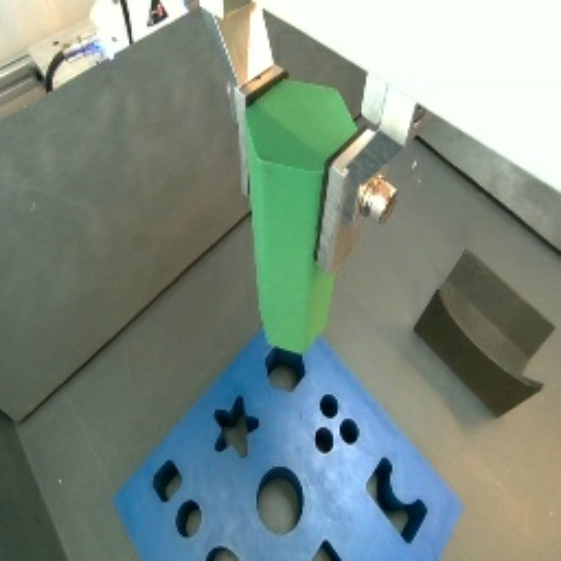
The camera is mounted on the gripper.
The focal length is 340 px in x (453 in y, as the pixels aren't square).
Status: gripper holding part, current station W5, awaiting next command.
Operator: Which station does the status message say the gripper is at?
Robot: The status message says it is at station W5.
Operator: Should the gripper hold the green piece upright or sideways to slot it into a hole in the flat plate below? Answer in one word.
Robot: Upright
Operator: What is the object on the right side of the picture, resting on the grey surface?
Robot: It is a dark block with a curved, scooped-out side.
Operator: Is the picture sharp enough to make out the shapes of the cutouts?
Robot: Yes, the image is a little soft and low in resolution, but the cutout shapes are still clear.
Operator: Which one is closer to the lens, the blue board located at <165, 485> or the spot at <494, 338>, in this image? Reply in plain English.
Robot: The blue board located at <165, 485> is nearer.
